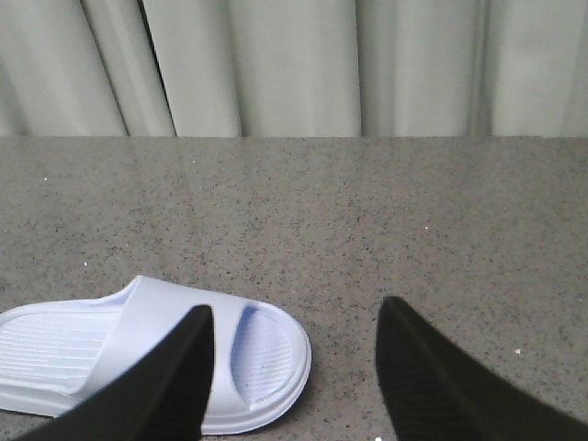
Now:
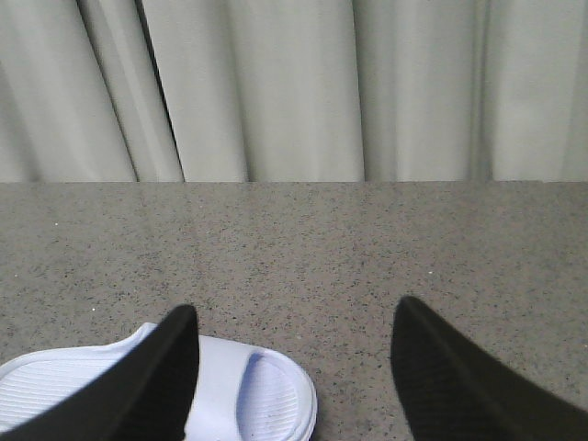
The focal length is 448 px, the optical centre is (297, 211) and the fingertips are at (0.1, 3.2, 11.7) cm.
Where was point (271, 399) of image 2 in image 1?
[265, 350]
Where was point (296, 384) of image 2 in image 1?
[290, 336]
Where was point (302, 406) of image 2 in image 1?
[296, 357]
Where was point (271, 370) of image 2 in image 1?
[265, 322]
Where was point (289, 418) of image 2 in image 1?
[283, 369]
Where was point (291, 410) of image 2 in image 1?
[285, 361]
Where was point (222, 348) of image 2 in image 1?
[217, 302]
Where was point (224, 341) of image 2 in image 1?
[218, 294]
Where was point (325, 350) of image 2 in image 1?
[320, 304]
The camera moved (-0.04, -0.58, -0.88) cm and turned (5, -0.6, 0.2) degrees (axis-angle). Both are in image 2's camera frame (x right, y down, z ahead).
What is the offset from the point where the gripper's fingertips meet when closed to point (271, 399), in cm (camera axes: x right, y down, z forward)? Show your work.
Same point in image 1: (265, 350)
Lens distortion: small
Corrected for the turn = (265, 350) rotated by (-5, 0.6, -0.2) degrees = (269, 394)
Shift in y = 394 - 399 = -5 px, too small to triangulate
Depth by eye: about 30.7 cm
Right of the camera = (x - centre x) * depth / focal length = (271 - 297) * 30.7 / 448 = -1.8 cm
Down from the camera = (y - centre y) * depth / focal length = (399 - 211) * 30.7 / 448 = 12.9 cm
From the fingertips = (right, down, depth) - fingertips = (-1.8, 12.9, 30.7) - (0.1, 3.2, 11.7) = (-1.9, 9.7, 19.0) cm
Between the fingers? no
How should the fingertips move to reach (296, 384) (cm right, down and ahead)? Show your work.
Same point in image 1: (290, 336)
Lens distortion: small
Corrected for the turn = (290, 336) rotated by (-5, 0.6, -0.2) degrees = (295, 379)
Shift in y = 379 - 384 = -5 px, too small to triangulate
Depth by eye: about 30.5 cm
Right of the camera = (x - centre x) * depth / focal length = (296 - 297) * 30.5 / 448 = -0.1 cm
Down from the camera = (y - centre y) * depth / focal length = (384 - 211) * 30.5 / 448 = 11.8 cm
From the fingertips = (right, down, depth) - fingertips = (-0.1, 11.8, 30.5) - (0.1, 3.2, 11.7) = (-0.2, 8.6, 18.8) cm
Between the fingers? no
